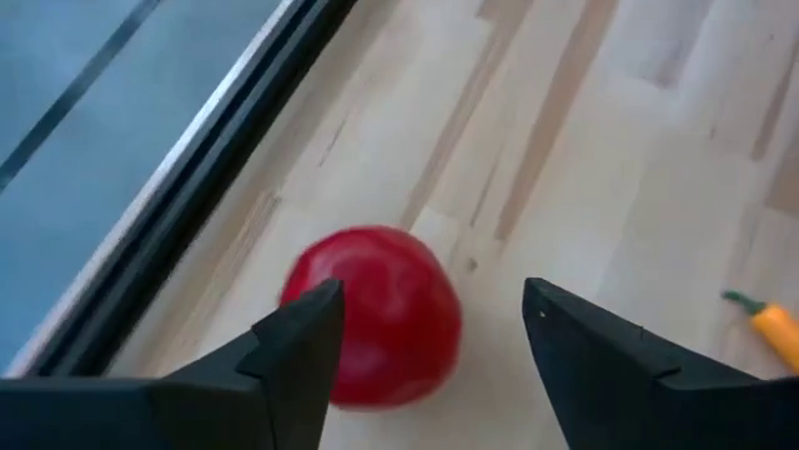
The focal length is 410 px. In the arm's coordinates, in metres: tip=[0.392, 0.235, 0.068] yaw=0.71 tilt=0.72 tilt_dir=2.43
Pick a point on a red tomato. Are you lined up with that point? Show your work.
Red tomato: at (401, 300)
Spot straight below the gripper: (443, 314)
Offset right in the picture: about -0.013 m
Offset up in the picture: about 0.003 m
Picture right, in the arm's axes = (cos(yaw), sin(yaw)) = (cos(0.71), sin(0.71)) = (0.758, 0.652)
Picture up, in the arm's axes = (-sin(yaw), cos(yaw)) = (-0.652, 0.758)
Move = offset right * picture right + offset up * picture up = -0.013 * (0.758, 0.652) + 0.003 * (-0.652, 0.758) = (-0.012, -0.006) m
New position = tip + move = (0.392, 0.235) + (-0.012, -0.006) = (0.380, 0.229) m
Distance to move = sqrt((-0.012)^2 + (-0.006)^2) = 0.013 m
Lined up (within 0.02 m)? 0.013 < 0.02, so yes
